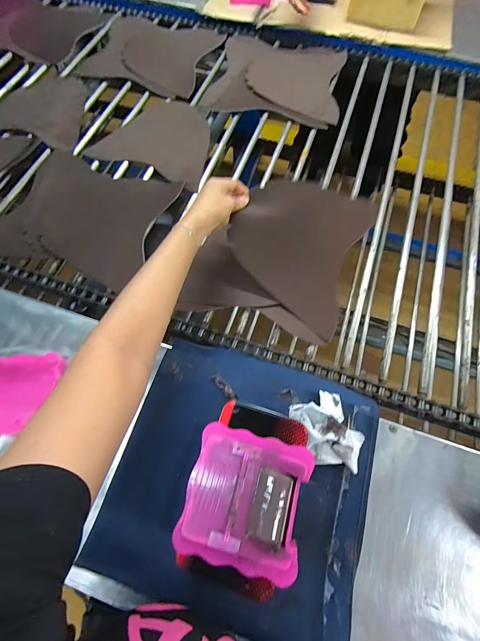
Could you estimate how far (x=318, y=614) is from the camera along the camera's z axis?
33.6cm

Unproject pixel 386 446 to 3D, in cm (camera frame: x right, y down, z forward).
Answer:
(19.6, 16.8, 42.1)

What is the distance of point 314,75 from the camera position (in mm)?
735

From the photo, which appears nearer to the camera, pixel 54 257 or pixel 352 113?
pixel 54 257

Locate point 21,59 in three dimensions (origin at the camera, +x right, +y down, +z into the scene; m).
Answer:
(-0.543, -0.648, 0.783)

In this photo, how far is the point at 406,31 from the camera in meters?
0.766

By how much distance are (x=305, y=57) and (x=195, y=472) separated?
0.935 meters

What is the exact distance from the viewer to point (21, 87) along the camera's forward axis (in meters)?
0.744

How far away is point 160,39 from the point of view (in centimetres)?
80.8

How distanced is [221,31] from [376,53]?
39.5 centimetres

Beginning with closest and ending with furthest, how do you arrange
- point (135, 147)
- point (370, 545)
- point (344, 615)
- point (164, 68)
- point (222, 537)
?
point (222, 537) → point (344, 615) → point (370, 545) → point (135, 147) → point (164, 68)

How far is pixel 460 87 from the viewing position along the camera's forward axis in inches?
28.67

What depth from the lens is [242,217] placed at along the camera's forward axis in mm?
508

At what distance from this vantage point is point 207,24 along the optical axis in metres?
0.827

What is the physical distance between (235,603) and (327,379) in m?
0.286

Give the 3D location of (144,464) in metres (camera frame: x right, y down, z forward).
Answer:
(-0.121, 0.184, 0.401)

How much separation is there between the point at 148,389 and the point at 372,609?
36.9cm

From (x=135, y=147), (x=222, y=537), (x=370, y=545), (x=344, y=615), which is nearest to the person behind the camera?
(x=222, y=537)

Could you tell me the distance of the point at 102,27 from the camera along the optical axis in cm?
83.9

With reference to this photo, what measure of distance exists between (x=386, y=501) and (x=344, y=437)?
10.8cm

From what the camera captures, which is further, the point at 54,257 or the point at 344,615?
the point at 54,257

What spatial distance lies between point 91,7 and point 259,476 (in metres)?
1.245

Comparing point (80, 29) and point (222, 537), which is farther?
point (80, 29)
